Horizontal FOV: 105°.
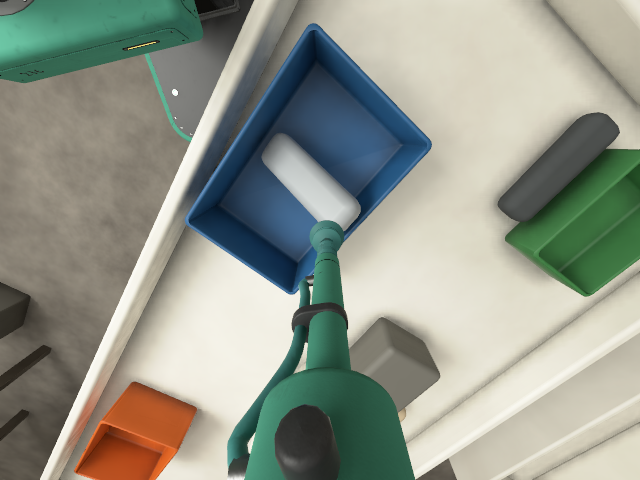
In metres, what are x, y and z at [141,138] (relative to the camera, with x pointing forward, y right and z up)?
(1.222, -0.892, 0.507)

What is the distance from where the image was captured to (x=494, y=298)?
623 mm

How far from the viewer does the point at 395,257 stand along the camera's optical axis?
0.584 m

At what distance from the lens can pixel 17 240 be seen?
4.737ft

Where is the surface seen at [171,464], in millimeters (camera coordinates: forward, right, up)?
(921, -559, -846)

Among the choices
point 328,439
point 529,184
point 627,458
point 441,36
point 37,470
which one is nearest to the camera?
point 328,439

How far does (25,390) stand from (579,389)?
3.579 meters

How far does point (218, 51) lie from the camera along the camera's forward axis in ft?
2.843

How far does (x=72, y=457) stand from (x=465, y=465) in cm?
170.9

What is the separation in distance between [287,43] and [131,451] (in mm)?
1288

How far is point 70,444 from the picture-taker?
0.787 meters

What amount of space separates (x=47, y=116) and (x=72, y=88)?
0.206 meters

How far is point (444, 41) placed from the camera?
0.427 meters

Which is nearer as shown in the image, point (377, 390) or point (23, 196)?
point (377, 390)

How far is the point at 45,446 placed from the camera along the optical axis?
2.206 metres

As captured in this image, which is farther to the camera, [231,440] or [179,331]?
[179,331]

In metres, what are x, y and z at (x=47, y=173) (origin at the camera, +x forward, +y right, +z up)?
(1.295, -1.443, 0.352)

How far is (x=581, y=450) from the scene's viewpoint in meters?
1.331

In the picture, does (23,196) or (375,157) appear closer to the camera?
(375,157)

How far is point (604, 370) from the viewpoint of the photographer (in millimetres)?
997

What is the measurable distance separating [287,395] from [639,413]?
2128mm

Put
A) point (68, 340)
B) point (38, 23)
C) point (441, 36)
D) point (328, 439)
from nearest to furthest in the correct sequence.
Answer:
point (328, 439), point (38, 23), point (441, 36), point (68, 340)

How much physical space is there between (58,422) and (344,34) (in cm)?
338.6
